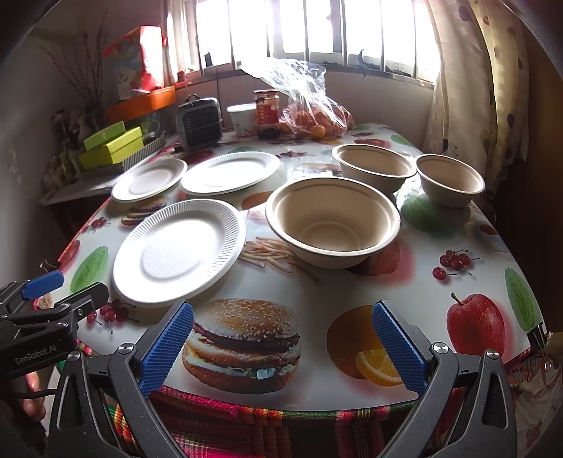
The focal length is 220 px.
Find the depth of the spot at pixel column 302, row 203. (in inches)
The spot at pixel column 302, row 203 sits about 10 in away.

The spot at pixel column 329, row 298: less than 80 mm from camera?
No.

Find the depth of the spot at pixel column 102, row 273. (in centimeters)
I'd estimate 22 cm.

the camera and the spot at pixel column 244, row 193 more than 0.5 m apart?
No.

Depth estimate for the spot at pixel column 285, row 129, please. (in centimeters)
Maybe 55 cm.

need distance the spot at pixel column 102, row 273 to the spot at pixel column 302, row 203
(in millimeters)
Just about 281 mm.

